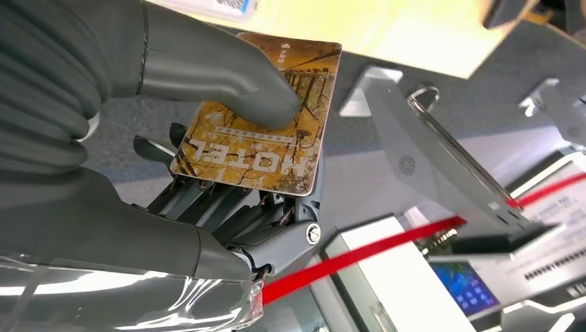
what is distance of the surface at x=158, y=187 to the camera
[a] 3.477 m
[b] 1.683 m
[b]
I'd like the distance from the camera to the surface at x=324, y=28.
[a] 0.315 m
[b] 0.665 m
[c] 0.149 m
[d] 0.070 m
[a]
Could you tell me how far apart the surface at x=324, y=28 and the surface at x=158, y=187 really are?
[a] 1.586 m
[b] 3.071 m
[a]
